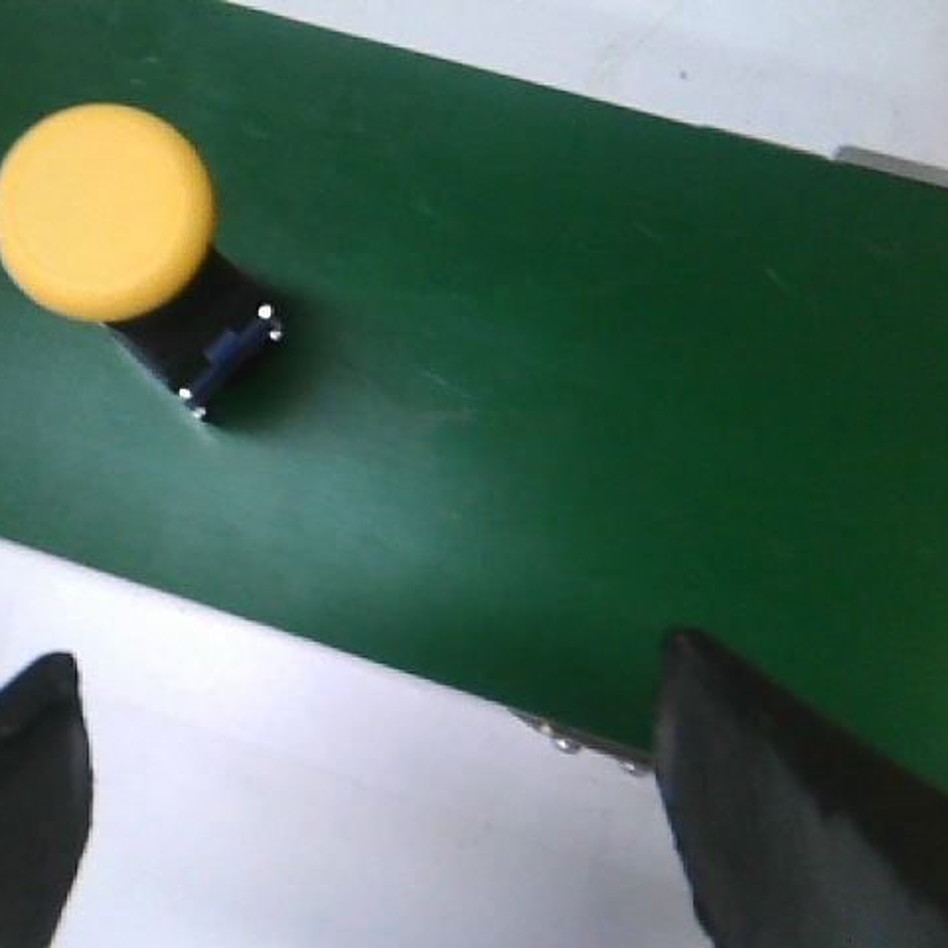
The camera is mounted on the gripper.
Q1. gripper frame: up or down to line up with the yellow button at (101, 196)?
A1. up

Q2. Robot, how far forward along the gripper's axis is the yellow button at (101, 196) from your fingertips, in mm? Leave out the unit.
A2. 63

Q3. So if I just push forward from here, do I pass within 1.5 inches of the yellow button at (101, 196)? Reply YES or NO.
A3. NO.

